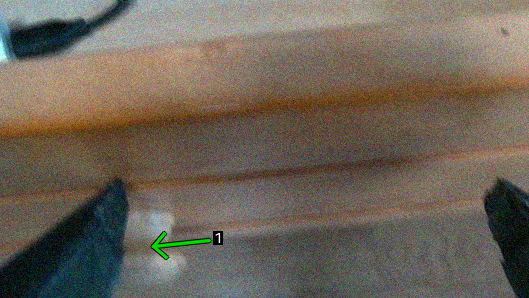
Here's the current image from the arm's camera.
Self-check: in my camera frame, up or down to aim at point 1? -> down
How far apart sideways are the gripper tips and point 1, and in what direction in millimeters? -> left: 38
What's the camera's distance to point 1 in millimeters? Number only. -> 122
